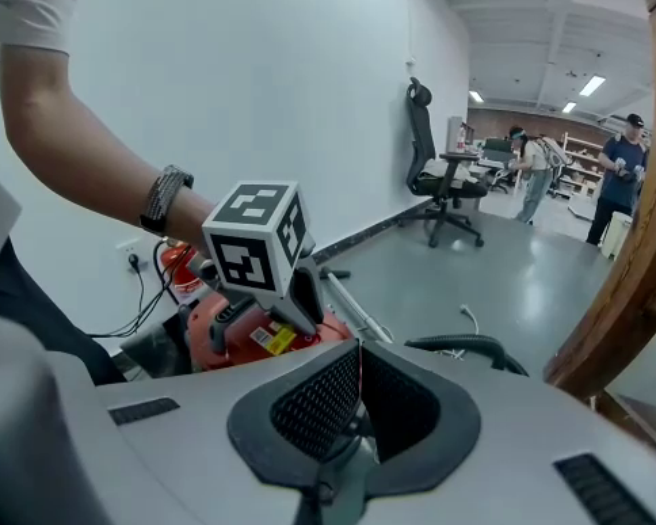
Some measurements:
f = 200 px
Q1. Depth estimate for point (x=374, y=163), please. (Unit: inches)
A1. 47.8 in

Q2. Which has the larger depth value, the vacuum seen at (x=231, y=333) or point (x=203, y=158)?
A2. Point (x=203, y=158)

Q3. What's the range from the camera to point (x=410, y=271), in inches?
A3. 43.3 in

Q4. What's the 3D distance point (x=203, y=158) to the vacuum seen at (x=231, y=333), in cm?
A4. 63.4 cm

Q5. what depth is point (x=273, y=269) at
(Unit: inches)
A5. 6.4 in

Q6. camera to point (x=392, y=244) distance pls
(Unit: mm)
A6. 1379 mm

